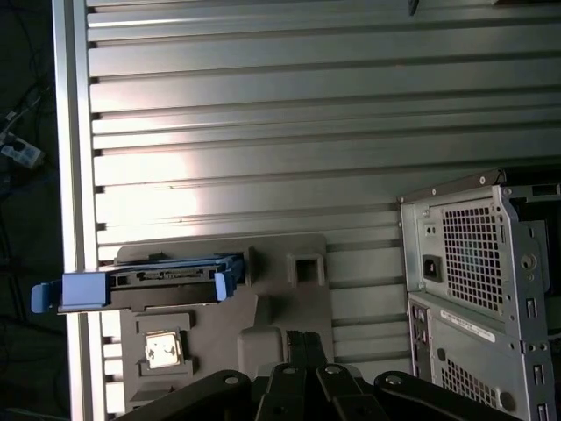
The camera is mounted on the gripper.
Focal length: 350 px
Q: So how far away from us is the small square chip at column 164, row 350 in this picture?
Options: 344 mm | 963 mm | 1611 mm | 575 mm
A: 344 mm
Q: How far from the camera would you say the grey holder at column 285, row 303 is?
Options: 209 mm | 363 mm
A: 363 mm
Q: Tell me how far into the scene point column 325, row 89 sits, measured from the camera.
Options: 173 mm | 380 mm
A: 380 mm
